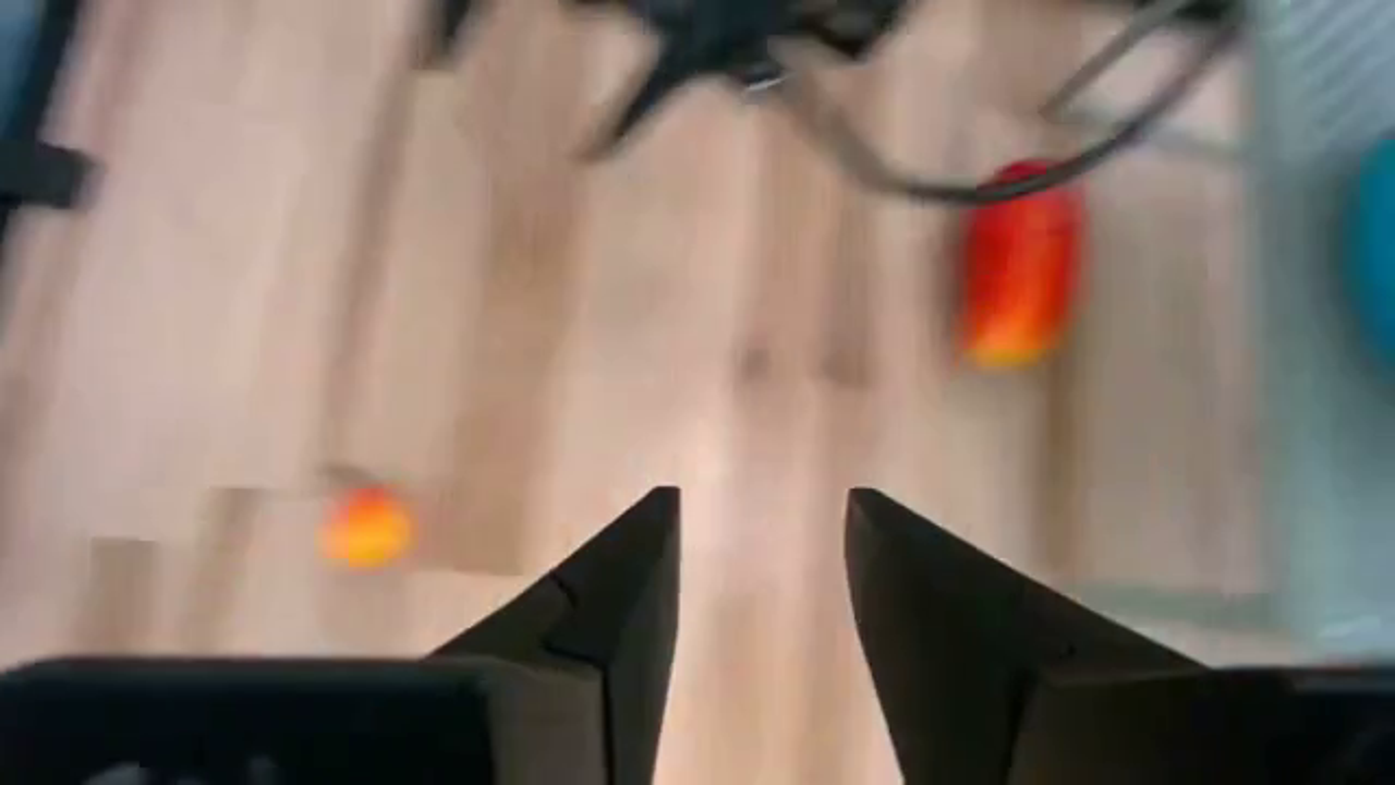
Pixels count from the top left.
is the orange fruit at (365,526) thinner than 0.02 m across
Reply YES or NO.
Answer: NO
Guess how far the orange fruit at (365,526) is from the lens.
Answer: 30.2 cm
